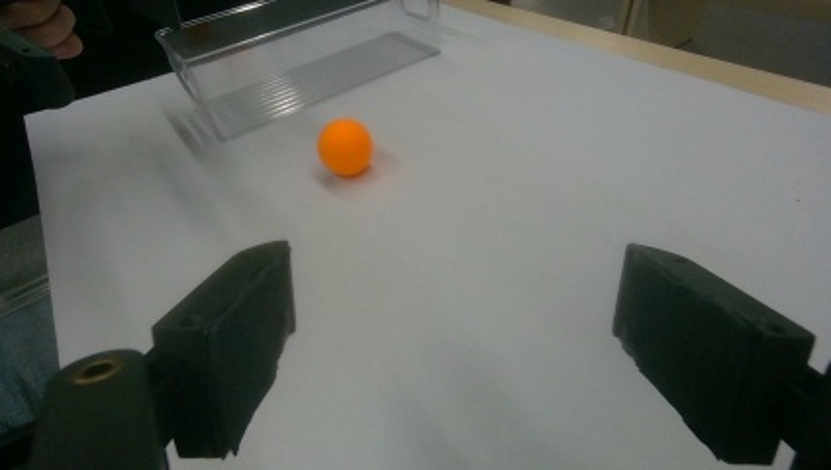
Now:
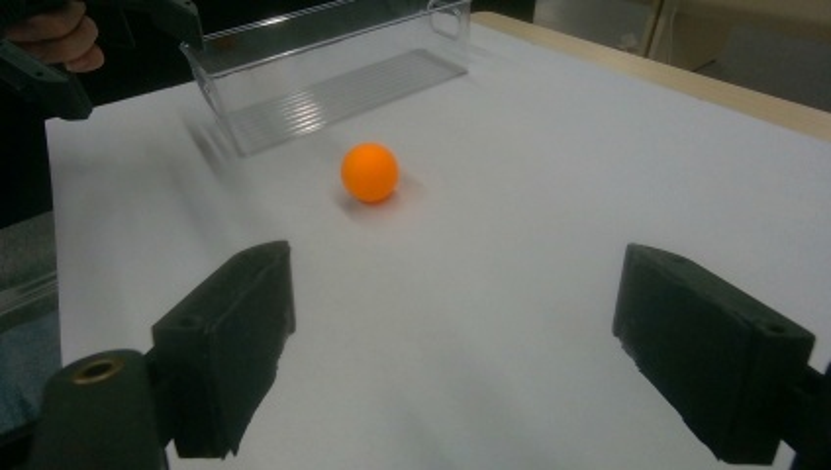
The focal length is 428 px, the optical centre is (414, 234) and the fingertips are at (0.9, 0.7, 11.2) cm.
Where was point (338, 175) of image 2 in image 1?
[315, 151]
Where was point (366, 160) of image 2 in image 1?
[341, 135]
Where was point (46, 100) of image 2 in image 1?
[33, 77]
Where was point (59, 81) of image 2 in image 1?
[46, 56]
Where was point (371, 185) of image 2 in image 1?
[347, 159]
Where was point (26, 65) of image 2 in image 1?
[12, 43]
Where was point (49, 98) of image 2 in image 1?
[36, 74]
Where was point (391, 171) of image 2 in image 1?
[365, 145]
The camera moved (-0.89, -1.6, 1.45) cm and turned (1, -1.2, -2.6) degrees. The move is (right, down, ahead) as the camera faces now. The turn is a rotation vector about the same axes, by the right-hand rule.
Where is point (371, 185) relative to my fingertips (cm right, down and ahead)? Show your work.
In image 1: (347, 159)
Lens distortion: small
With the camera's turn undone = (347, 159) rotated by (-1, 1.2, 2.6) degrees = (360, 164)
Parallax in y = 164 - 185 = -21 px
Pixels from centre = 164 - 234 = -70 px
Depth = (focal length * move down - pixels from centre * move ahead) / parallax = (428 * (-1.6) - (-70) * 1.45) / (-21) = (-684.8 - (-101.5)) / (-21) = -583.3 / (-21) = 27.8 cm
Right of the camera = (x - centre x) * depth / focal length = (371 - 414) * 27.8 / 428 = -2.8 cm
Down from the camera = (y - centre y) * depth / focal length = (185 - 234) * 27.8 / 428 = -3.2 cm
From the fingertips = (right, down, depth) - fingertips = (-2.8, -3.2, 27.8) - (0.9, 0.7, 11.2) = (-3.7, -3.9, 16.6) cm
Would the fingertips close on that exact spot? no
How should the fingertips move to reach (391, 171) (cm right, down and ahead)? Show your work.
In image 1: (365, 145)
Lens distortion: small
With the camera's turn undone = (365, 145) rotated by (-1, 1.2, 2.6) degrees = (378, 151)
Parallax in y = 151 - 171 = -20 px
Pixels from centre = 151 - 234 = -83 px
Depth = (focal length * move down - pixels from centre * move ahead) / parallax = (428 * (-1.6) - (-83) * 1.45) / (-20) = (-684.8 - (-120.35)) / (-20) = -564.45 / (-20) = 28.2 cm
Right of the camera = (x - centre x) * depth / focal length = (391 - 414) * 28.2 / 428 = -1.5 cm
Down from the camera = (y - centre y) * depth / focal length = (171 - 234) * 28.2 / 428 = -4.2 cm
From the fingertips = (right, down, depth) - fingertips = (-1.5, -4.2, 28.2) - (0.9, 0.7, 11.2) = (-2.4, -4.9, 17.0) cm
Would the fingertips close on that exact spot? no
